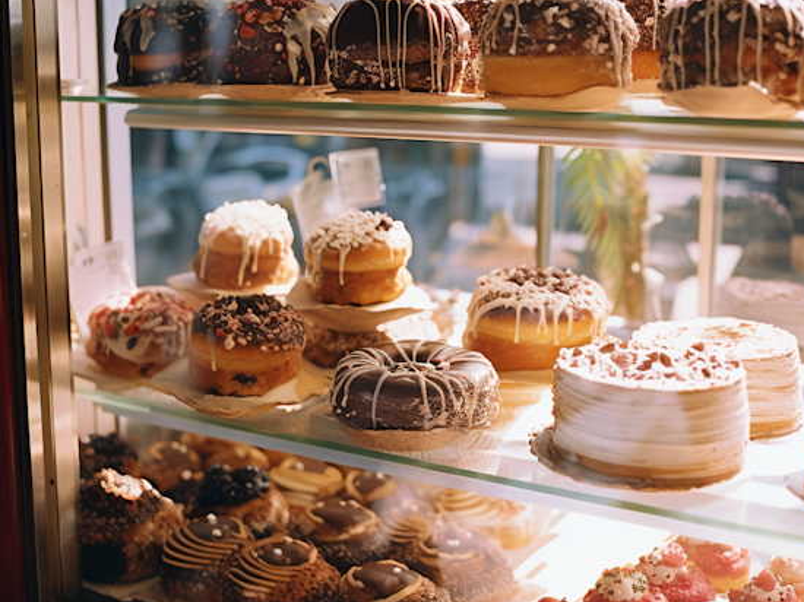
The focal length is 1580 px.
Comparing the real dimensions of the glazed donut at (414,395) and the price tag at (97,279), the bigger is the glazed donut.
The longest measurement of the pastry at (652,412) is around 121 millimeters.
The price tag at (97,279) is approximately 52 millimeters in width.
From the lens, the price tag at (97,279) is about 1252 millimeters away.
